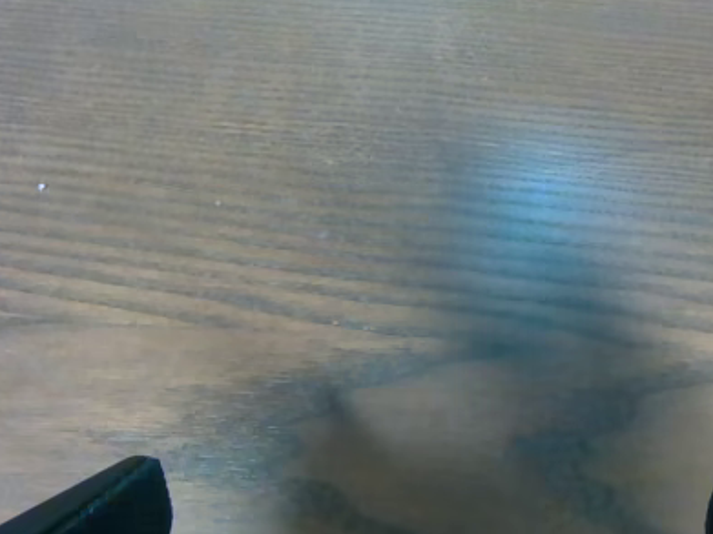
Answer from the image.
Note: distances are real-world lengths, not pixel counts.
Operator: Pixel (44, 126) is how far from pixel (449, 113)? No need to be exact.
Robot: 153 millimetres
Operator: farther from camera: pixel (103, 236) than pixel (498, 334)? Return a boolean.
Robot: true
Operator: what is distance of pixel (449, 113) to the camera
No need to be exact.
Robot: 227 millimetres
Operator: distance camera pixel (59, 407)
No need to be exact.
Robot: 190 millimetres
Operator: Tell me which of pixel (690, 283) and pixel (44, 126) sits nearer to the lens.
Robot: pixel (690, 283)
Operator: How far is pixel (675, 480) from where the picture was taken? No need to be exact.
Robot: 161 millimetres
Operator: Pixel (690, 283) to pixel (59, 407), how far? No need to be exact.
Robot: 205 millimetres
